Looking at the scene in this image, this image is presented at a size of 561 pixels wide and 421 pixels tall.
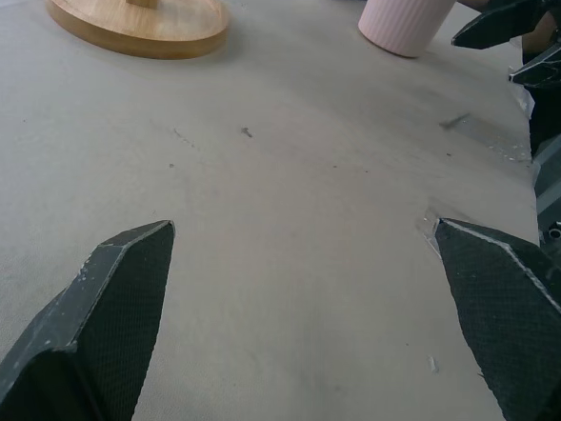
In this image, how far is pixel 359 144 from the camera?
0.242m

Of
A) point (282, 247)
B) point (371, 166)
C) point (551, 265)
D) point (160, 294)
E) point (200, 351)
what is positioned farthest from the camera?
point (371, 166)

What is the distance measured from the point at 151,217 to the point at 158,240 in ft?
0.242

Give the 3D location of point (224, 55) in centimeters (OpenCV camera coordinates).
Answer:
(-4.0, -11.1, 26.8)

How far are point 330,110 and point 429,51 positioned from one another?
21.7 centimetres

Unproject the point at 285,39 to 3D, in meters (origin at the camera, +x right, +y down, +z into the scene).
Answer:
(0.004, -0.145, 0.316)

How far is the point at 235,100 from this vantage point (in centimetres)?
23.4

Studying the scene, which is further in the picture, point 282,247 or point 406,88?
point 406,88

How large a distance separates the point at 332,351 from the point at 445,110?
0.824 feet

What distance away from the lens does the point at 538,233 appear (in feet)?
0.775

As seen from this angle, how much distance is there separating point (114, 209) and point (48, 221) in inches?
0.98

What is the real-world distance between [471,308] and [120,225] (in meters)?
0.128

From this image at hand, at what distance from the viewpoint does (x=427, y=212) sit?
0.710 ft

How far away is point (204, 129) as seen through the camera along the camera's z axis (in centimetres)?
20.7

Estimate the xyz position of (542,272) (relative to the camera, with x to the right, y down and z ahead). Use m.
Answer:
(0.047, 0.011, 0.068)

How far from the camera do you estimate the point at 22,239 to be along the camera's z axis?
0.135 metres

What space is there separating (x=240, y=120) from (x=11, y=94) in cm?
11.7

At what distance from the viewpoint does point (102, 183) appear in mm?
162

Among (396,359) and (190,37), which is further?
(190,37)

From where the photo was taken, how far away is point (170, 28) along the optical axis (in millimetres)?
252

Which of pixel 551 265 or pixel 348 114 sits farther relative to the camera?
pixel 348 114

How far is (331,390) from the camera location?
0.132m

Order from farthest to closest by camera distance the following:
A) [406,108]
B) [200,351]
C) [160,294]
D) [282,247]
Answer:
[406,108] → [282,247] → [200,351] → [160,294]
